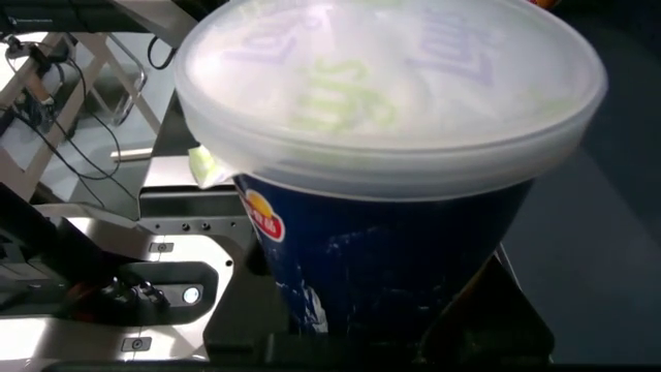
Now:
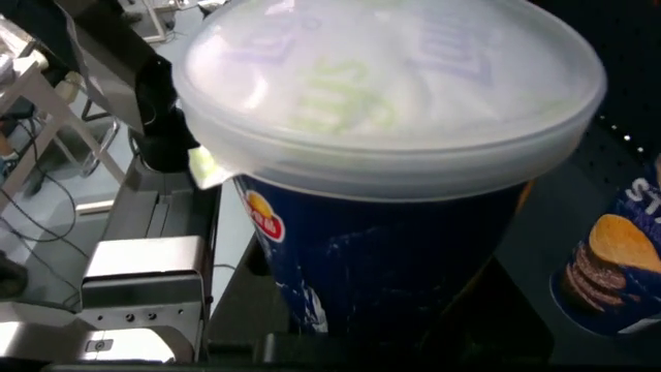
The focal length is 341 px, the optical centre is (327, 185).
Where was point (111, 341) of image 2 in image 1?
[171, 244]
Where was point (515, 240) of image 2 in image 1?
[577, 154]
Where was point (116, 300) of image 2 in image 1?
[171, 210]
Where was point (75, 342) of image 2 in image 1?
[141, 242]
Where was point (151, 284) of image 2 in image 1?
[205, 197]
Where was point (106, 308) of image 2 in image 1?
[163, 218]
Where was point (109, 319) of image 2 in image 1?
[167, 228]
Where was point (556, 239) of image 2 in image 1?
[618, 154]
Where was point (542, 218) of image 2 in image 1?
[604, 136]
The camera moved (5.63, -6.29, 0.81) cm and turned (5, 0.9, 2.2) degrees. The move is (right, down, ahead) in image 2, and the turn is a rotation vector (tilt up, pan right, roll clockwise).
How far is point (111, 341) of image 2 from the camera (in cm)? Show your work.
Match in image 1: (171, 244)
Lens distortion: small
Without the rotation = (171, 244) rotated by (-5, -0.9, -2.2) degrees = (164, 282)
Parallax in y = 282 - 341 = -59 px
Pixels from centre = 282 - 185 = 97 px
Depth = (focal length * move down - pixels from centre * move ahead) / parallax = (341 * (-6.29) - 97 * 0.81) / (-59) = (-2144.89 - 78.57) / (-59) = -2223.46 / (-59) = 37.7 cm
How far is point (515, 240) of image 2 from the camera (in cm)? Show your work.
Match in image 1: (577, 154)
Lens distortion: small
Without the rotation = (577, 154) rotated by (-5, -0.9, -2.2) degrees = (567, 175)
Parallax in y = 175 - 240 = -65 px
Pixels from centre = 175 - 185 = -10 px
Depth = (focal length * move down - pixels from centre * move ahead) / parallax = (341 * (-6.29) - (-10) * 0.81) / (-65) = (-2144.89 - (-8.1)) / (-65) = -2136.79 / (-65) = 32.9 cm
